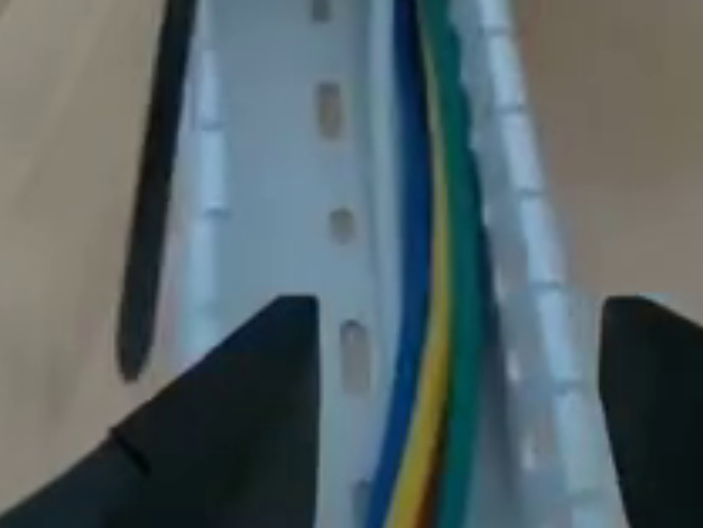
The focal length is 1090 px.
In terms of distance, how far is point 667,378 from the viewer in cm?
9.1

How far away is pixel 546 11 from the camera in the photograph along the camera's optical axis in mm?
224

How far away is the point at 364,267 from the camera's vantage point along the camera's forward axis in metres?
0.20

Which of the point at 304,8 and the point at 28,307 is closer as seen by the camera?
the point at 28,307

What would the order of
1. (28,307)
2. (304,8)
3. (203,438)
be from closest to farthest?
(203,438)
(28,307)
(304,8)

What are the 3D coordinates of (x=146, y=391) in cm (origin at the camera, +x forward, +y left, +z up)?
(18.6, 3.4, -2.1)

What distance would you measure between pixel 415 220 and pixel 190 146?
4.5cm

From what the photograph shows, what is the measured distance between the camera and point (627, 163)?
20.9 cm

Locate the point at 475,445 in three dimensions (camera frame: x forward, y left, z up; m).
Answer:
(0.175, -0.020, -0.028)

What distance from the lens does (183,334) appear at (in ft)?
0.62

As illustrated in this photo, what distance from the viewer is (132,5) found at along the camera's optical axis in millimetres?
219

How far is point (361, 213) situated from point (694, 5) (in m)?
0.09

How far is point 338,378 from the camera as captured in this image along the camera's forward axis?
188 mm

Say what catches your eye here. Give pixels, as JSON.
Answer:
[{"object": "ziptie", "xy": [163, 116]}, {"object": "white slotted channel", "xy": [543, 418]}, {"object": "cables", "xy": [418, 378]}]

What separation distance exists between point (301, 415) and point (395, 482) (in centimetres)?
8.2

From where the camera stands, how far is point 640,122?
21.4cm

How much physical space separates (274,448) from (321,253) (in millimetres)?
112
